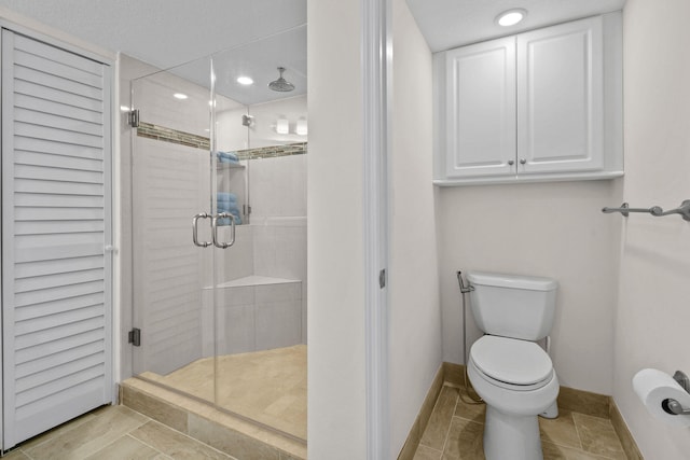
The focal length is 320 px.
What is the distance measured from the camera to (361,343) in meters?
1.10

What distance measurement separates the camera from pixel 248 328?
5.64ft

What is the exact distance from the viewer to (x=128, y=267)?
1955 mm

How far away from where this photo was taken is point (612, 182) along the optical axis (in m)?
1.67

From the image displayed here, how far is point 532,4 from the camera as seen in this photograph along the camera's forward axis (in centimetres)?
149

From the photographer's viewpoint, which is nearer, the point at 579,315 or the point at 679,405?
the point at 679,405

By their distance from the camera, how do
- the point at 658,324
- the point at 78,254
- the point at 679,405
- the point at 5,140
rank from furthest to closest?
1. the point at 78,254
2. the point at 5,140
3. the point at 658,324
4. the point at 679,405

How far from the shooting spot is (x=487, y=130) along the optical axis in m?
1.80

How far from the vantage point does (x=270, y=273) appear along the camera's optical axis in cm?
170

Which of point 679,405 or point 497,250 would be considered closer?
point 679,405

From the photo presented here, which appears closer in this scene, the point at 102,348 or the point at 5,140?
the point at 5,140

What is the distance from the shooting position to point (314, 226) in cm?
117

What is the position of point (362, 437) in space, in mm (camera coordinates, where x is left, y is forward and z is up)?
(-61, 1104, -714)

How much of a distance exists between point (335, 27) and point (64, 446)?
2260mm

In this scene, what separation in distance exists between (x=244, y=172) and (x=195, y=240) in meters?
0.48

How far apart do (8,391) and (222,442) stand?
102cm

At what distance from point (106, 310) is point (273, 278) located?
1.06 m

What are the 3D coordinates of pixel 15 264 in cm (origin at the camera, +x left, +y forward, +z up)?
(156, 152, -16)

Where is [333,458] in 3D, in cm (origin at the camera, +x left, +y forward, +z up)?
(4, 117, -83)

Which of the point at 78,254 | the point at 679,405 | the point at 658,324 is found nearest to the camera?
the point at 679,405

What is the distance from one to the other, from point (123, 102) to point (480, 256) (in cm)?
234

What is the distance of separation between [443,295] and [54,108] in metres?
2.41

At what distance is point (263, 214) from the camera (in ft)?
5.55
